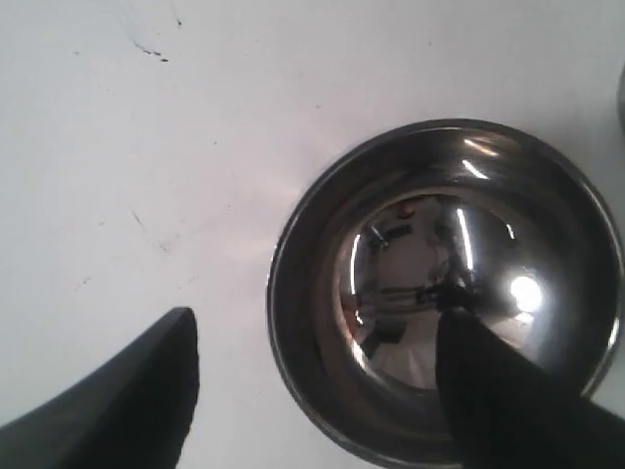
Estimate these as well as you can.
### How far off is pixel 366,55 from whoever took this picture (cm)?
roughly 20.3 cm

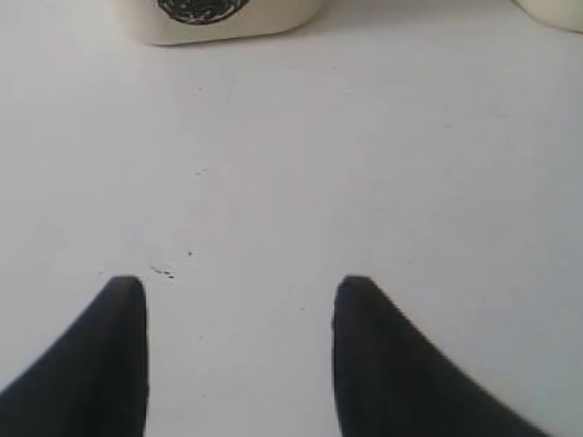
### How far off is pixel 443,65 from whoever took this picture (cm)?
roughly 44.8 cm

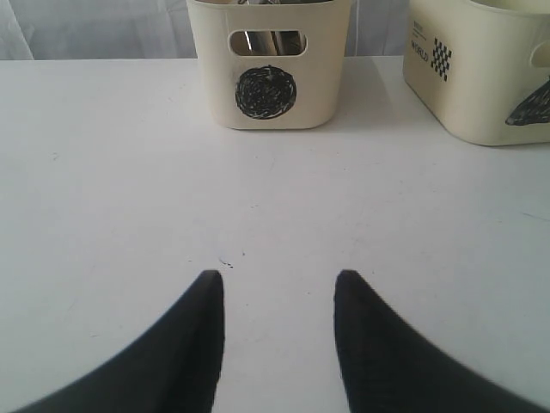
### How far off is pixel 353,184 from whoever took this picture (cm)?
roughly 41.4 cm

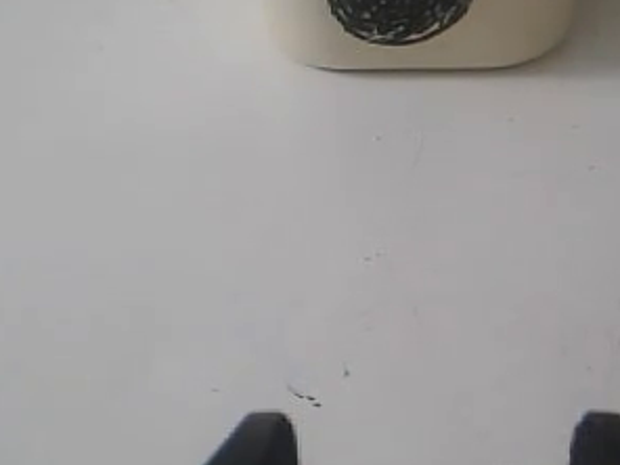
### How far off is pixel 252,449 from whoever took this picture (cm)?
roughly 10.8 cm

